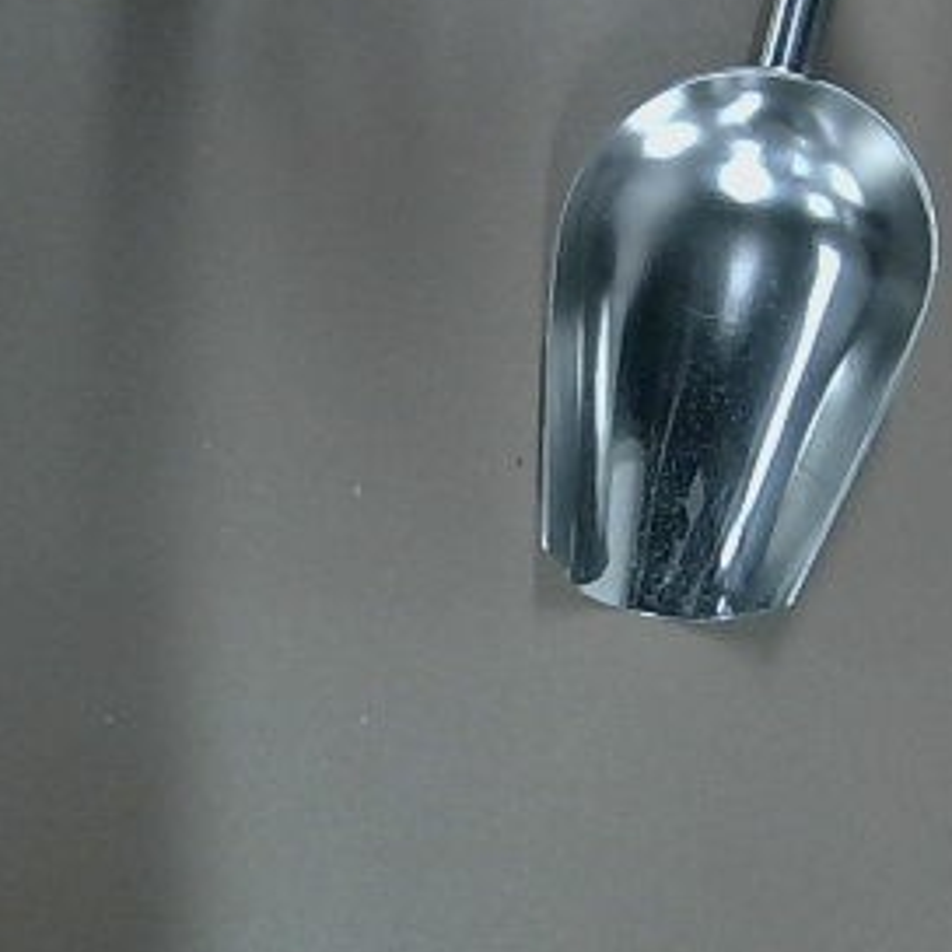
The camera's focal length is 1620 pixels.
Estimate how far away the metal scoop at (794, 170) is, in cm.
41.8
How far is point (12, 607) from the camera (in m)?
0.450
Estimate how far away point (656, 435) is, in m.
0.436
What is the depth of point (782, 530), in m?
0.440
